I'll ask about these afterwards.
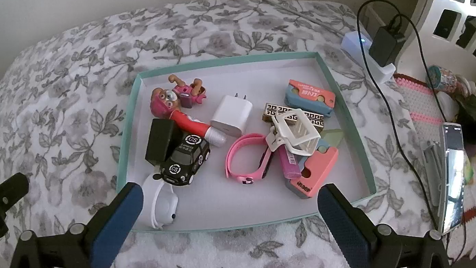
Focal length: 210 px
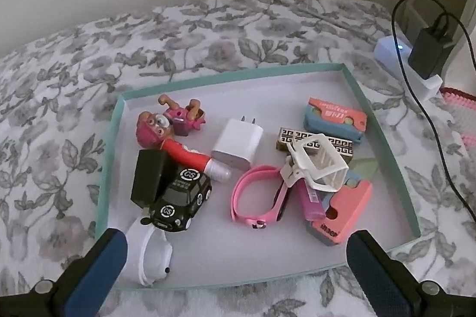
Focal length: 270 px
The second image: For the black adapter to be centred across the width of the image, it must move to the right.
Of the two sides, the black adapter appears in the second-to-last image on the right.
